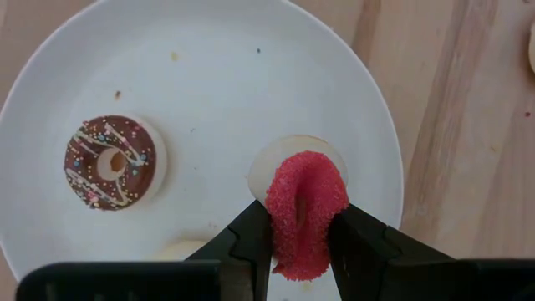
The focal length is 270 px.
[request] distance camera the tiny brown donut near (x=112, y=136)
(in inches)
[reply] Around 5.0 inches.
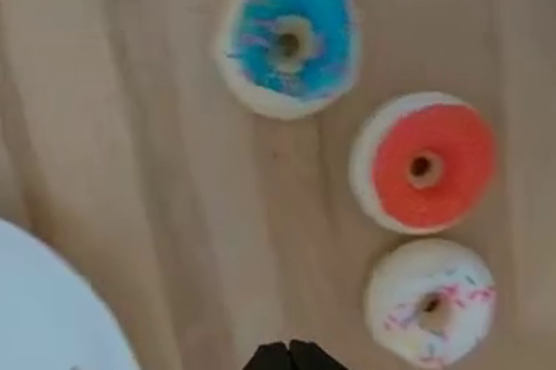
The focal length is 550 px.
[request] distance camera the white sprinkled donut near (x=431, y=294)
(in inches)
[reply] Around 8.2 inches.
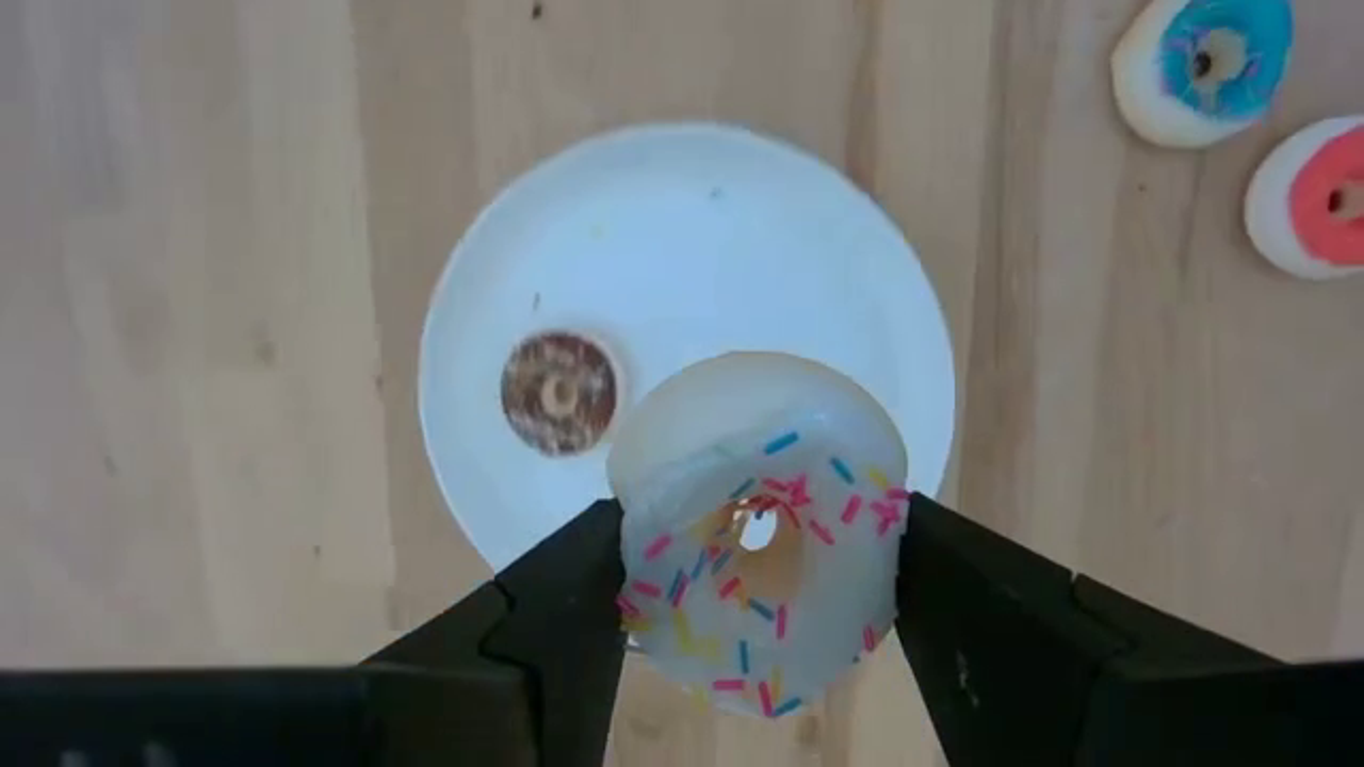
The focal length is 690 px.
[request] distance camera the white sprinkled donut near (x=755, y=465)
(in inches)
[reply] Around 4.1 inches.
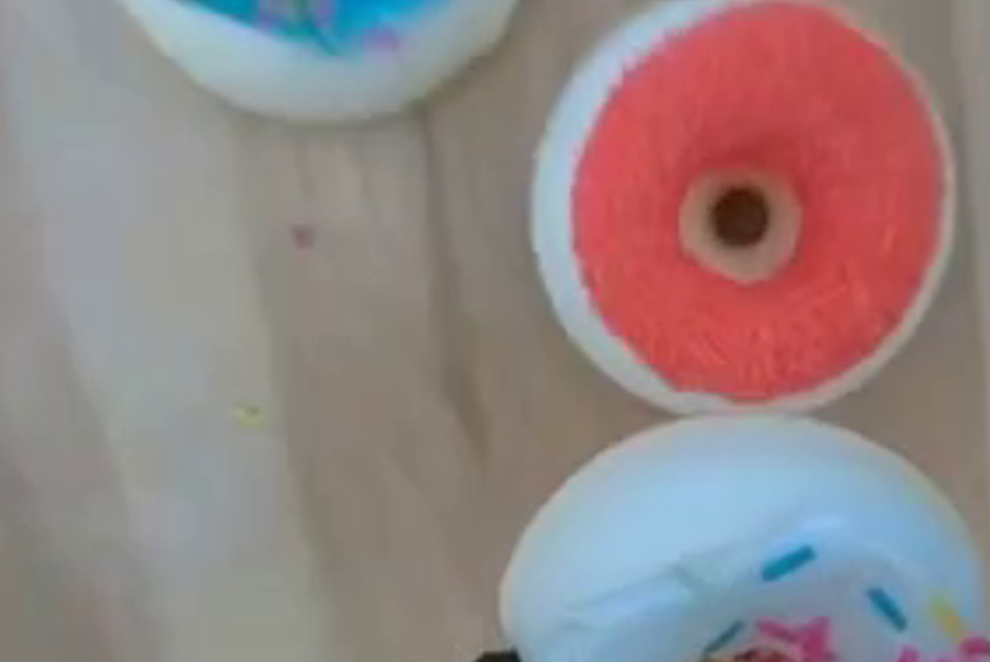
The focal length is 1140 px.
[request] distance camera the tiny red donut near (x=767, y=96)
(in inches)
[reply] Around 4.9 inches.
